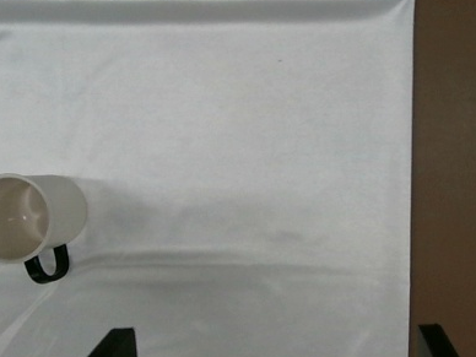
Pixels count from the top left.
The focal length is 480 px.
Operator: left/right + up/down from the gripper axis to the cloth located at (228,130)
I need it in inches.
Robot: 3.2 inches to the left and 1.9 inches up.
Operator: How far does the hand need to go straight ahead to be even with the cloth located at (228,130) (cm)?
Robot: About 41.7 centimetres.
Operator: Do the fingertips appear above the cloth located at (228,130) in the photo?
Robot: No.
